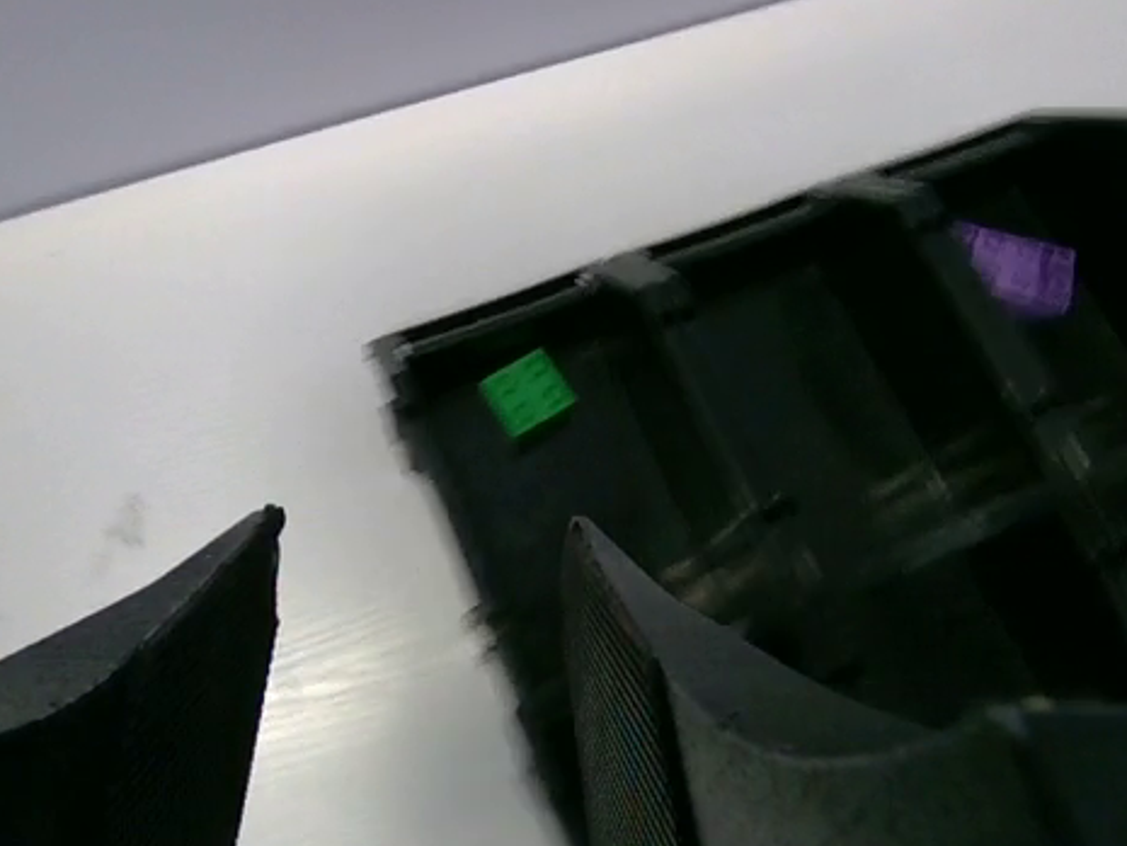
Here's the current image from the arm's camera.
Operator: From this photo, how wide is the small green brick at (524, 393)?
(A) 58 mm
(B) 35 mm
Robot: (B) 35 mm
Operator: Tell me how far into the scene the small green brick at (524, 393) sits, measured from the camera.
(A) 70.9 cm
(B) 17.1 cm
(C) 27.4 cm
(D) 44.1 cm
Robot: (D) 44.1 cm
